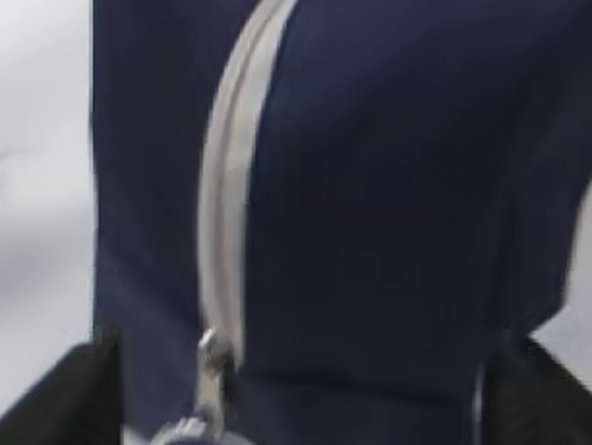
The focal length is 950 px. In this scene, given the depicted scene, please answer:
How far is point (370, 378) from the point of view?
184mm

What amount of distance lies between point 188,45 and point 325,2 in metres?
0.029

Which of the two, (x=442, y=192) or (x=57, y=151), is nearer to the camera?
(x=442, y=192)

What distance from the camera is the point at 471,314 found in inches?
6.56

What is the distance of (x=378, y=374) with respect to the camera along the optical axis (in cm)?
18.3

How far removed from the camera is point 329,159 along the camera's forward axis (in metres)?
0.156

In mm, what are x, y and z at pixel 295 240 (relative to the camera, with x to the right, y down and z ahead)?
(0, 3, 166)

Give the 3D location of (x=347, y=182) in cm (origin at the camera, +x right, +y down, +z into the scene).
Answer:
(0.9, -0.7, 15.8)

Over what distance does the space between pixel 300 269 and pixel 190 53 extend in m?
0.044

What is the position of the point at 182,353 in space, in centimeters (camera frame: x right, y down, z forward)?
(-2.6, 3.0, 22.1)

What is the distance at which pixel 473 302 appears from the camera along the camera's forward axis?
0.165 m

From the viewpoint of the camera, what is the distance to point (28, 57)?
45.5cm

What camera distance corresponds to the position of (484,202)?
6.05 inches

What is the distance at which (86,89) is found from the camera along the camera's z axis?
43.4cm

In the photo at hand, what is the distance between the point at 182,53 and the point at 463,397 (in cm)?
8.3

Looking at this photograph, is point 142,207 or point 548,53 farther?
point 142,207

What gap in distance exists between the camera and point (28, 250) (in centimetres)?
35.4

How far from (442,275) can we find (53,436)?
8.7 centimetres

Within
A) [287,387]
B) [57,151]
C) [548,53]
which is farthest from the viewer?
[57,151]

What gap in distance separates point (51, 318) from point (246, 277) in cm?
17.4

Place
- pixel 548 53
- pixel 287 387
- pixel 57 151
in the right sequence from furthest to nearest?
1. pixel 57 151
2. pixel 287 387
3. pixel 548 53

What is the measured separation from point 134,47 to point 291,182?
46 millimetres
